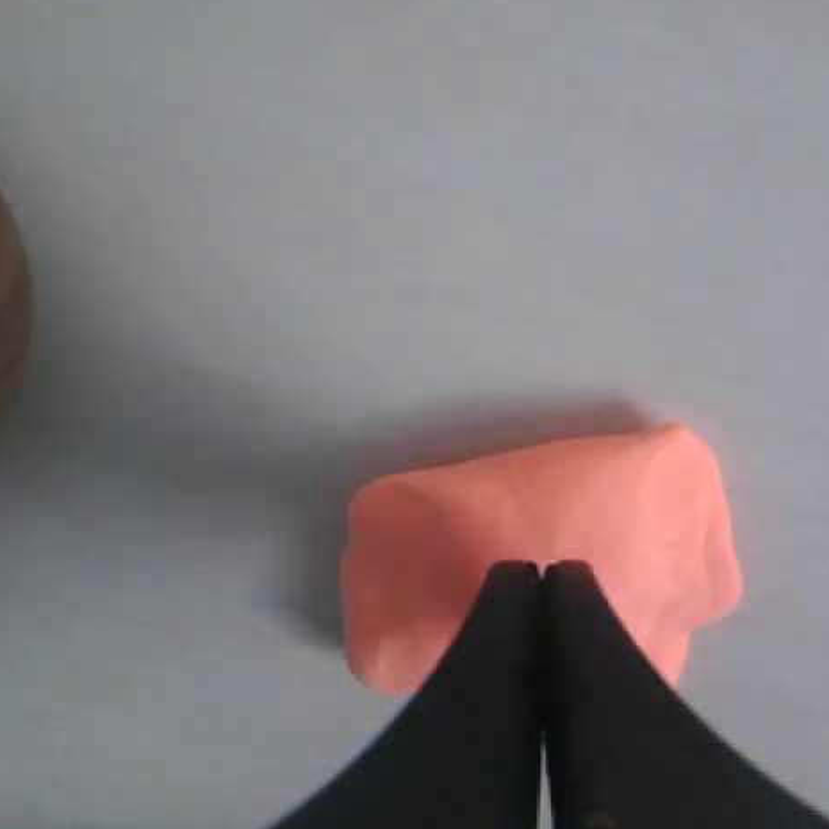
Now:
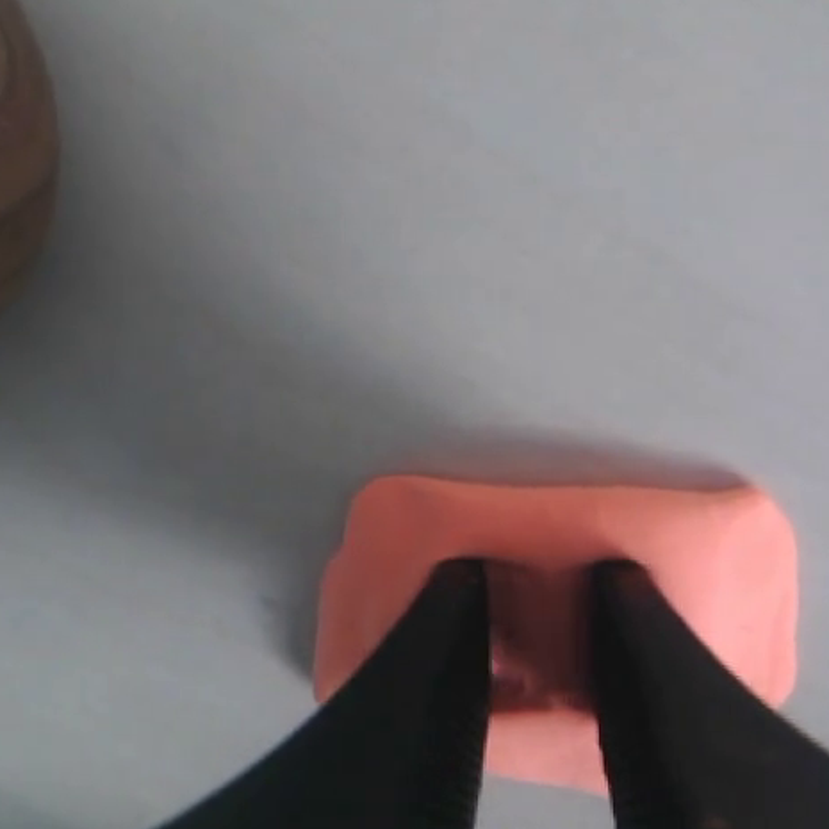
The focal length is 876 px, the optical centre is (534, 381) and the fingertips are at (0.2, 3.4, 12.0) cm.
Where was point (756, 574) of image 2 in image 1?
[680, 499]
